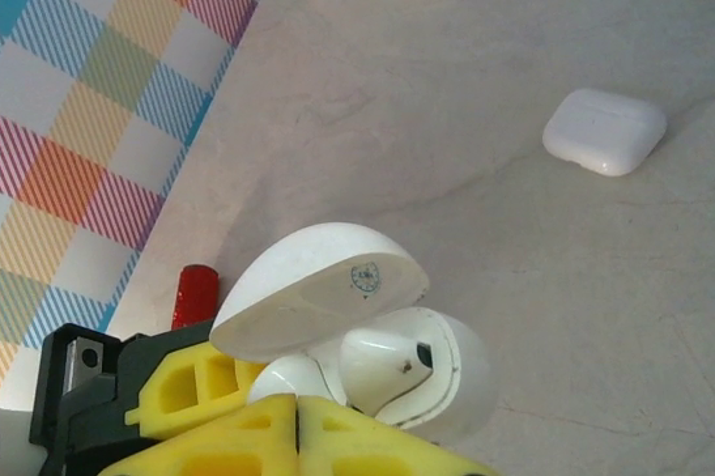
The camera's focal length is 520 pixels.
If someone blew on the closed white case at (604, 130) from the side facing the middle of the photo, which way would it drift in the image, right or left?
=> right
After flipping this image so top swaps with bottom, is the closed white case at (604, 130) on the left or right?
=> right
